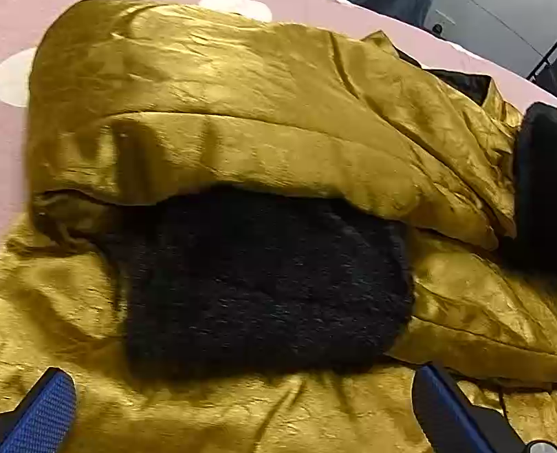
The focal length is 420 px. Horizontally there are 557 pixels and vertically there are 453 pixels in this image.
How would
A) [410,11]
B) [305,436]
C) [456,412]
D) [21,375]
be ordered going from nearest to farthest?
[456,412] < [21,375] < [305,436] < [410,11]

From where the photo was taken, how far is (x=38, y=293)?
126 mm

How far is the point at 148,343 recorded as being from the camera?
0.413 ft

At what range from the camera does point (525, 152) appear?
0.207 meters

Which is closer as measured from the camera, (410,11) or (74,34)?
(74,34)

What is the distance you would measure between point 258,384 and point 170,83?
0.112 meters

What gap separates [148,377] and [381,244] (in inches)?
3.94

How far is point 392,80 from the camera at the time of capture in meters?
0.202

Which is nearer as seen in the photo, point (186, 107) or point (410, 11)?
point (186, 107)

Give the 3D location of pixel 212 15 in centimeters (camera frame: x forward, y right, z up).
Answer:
(18.1, -2.9, 10.0)

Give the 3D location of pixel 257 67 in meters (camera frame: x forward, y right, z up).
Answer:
(0.168, -0.008, 0.067)

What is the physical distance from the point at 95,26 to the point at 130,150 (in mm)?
76

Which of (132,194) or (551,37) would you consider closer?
(132,194)

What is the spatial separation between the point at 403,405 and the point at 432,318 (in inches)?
1.52

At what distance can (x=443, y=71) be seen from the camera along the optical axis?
379 millimetres

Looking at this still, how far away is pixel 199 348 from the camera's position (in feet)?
0.428

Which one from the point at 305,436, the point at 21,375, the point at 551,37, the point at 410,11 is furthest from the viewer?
the point at 551,37

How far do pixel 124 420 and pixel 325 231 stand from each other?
95mm

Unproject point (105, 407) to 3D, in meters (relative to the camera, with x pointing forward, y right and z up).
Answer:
(0.114, -0.053, -0.056)

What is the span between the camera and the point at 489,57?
1.290m

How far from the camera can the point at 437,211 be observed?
182 mm

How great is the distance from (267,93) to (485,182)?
0.121m

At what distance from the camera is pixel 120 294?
134 mm
